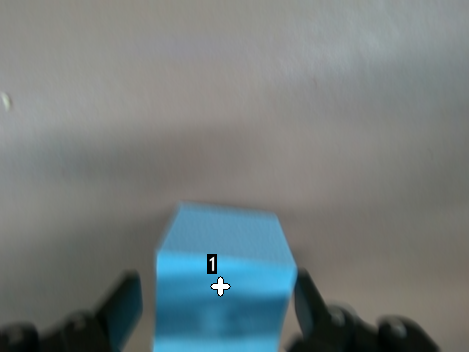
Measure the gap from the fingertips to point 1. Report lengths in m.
0.045

